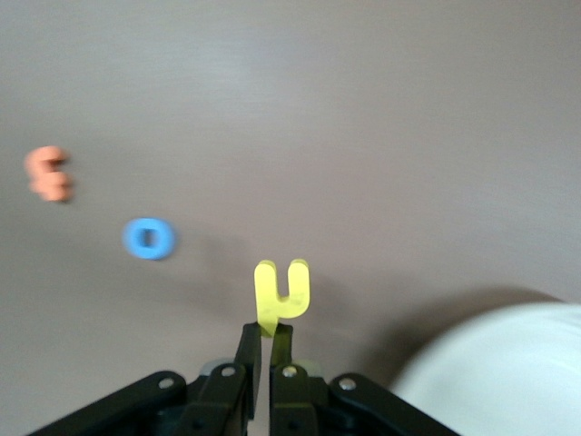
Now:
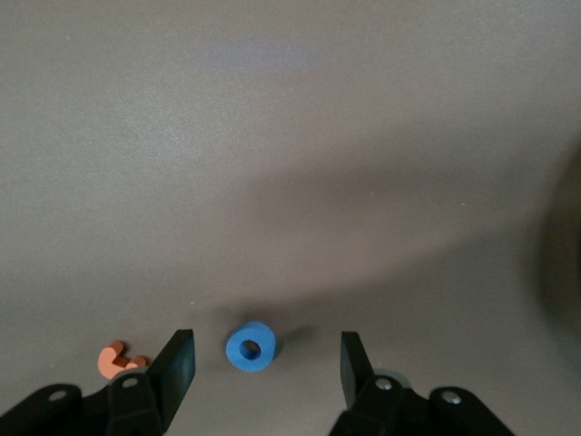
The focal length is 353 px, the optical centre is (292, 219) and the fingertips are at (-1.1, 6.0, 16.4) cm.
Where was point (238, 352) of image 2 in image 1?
[134, 233]
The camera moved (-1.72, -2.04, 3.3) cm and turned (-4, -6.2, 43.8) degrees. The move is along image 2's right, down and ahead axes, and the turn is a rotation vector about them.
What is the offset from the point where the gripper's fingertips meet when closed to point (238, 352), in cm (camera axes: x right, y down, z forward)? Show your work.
In image 1: (134, 233)
Lens distortion: small
Without the rotation = (134, 233) rotated by (4, 6.2, -43.8) degrees = (218, 298)
Disparity in y = 298 - 352 = -54 px
Pixels from centre = 298 - 219 = 79 px
Depth = (focal length × move down - pixels from centre × move ahead) / disparity = (353 × (-2.04) - 79 × 3.3) / (-54) = (-720.12 - 260.7) / (-54) = -980.82 / (-54) = 18.2 cm
Right of the camera = (x - centre x) × depth / focal length = (238 - 292) × 18.2 / 353 = -2.8 cm
Down from the camera = (y - centre y) × depth / focal length = (352 - 219) × 18.2 / 353 = 6.9 cm
Offset = (right, down, depth) - fingertips = (-2.8, 6.9, 18.2) - (-1.1, 6.0, 16.4) = (-1.7, 0.9, 1.8) cm
Between the fingers? no
